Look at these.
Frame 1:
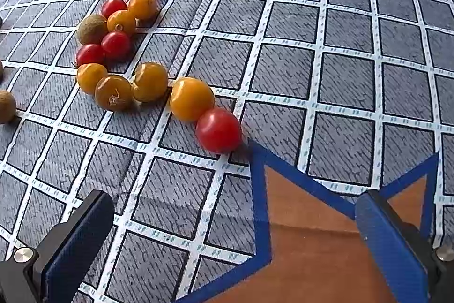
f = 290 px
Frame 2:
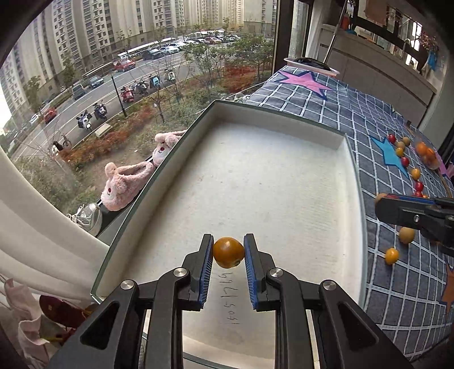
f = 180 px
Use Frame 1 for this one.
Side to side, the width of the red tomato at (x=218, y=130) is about 2 cm.
